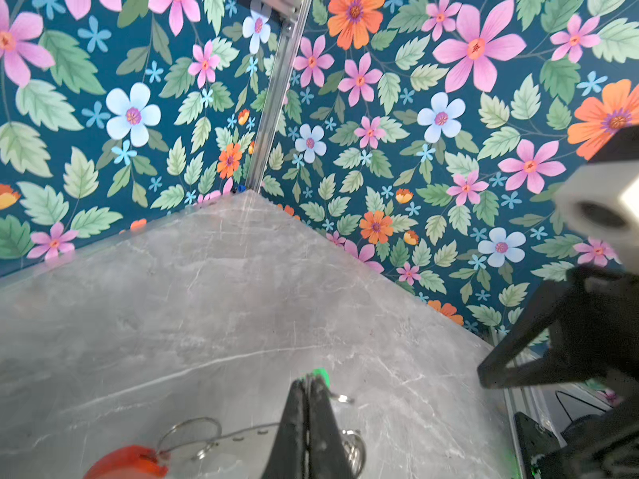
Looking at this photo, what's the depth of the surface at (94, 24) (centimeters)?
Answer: 31
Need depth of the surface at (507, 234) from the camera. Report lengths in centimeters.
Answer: 60
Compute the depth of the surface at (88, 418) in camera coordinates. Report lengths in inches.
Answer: 10
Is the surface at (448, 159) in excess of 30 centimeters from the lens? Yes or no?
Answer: yes
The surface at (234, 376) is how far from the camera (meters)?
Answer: 0.35
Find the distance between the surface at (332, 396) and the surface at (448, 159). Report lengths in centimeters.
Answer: 50
